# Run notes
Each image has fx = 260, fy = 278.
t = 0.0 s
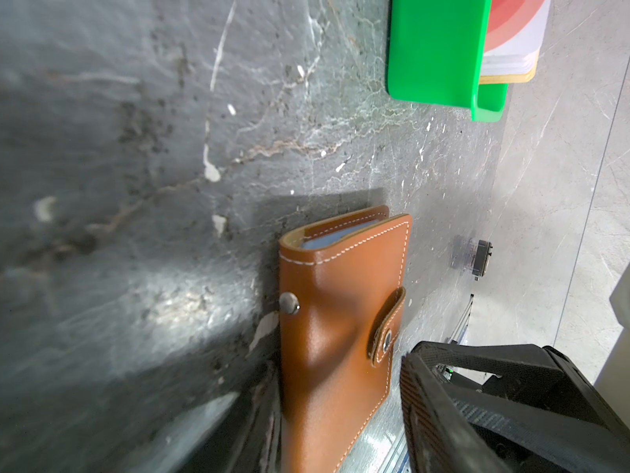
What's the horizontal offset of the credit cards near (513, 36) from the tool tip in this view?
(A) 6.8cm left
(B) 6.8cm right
B
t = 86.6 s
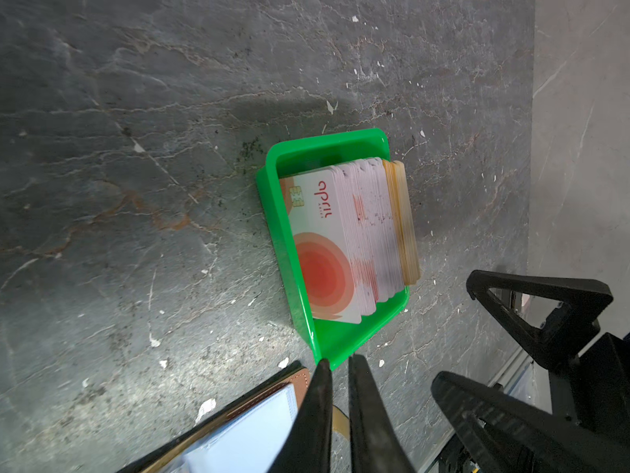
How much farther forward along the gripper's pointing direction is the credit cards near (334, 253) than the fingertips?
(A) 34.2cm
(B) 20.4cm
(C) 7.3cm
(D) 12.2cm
C
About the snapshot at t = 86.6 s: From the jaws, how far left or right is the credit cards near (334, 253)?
0.4cm left
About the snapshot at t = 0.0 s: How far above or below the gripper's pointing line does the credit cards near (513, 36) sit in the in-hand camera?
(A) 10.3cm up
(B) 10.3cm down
A
